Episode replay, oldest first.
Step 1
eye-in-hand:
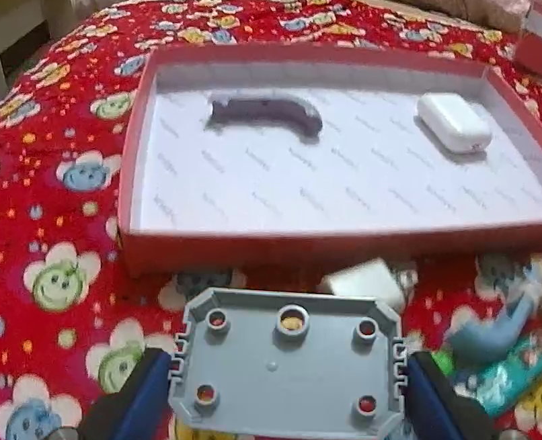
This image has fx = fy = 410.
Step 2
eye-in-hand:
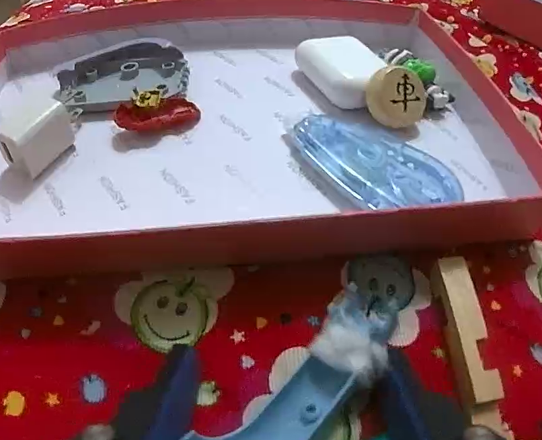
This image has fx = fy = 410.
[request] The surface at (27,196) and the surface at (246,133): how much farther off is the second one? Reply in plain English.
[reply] The depth offset of the surface at (246,133) relative to the surface at (27,196) is 30 millimetres.
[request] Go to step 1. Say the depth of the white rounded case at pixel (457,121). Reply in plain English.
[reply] By my estimate, the white rounded case at pixel (457,121) is 257 millimetres from the camera.
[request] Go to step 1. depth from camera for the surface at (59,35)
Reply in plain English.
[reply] The surface at (59,35) lies at roughly 1860 millimetres from the camera.
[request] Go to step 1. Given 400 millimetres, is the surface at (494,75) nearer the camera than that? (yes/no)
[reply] yes
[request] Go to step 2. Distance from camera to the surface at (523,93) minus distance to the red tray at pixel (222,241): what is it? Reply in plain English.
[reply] The surface at (523,93) is more remote from the camera than the red tray at pixel (222,241) by 112 millimetres.
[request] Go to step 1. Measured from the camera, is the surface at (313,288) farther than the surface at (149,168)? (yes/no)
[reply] no
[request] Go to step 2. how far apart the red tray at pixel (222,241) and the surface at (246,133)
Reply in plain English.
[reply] The estimated distance from the surface at (246,133) to the red tray at pixel (222,241) is 77 millimetres.
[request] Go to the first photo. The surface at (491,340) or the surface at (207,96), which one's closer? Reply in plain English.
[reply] Checking the surface at (207,96) against the surface at (491,340), the one with less depth is the surface at (491,340).
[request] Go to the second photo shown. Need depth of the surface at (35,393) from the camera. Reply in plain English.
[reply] The camera is separated from the surface at (35,393) by 109 millimetres.
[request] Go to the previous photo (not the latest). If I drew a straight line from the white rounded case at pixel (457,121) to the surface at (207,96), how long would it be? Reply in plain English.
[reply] distance from the white rounded case at pixel (457,121) to the surface at (207,96) is roughly 176 millimetres
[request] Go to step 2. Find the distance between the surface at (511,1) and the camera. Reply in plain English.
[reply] Relative to the camera, the surface at (511,1) sits at a depth of 332 millimetres.
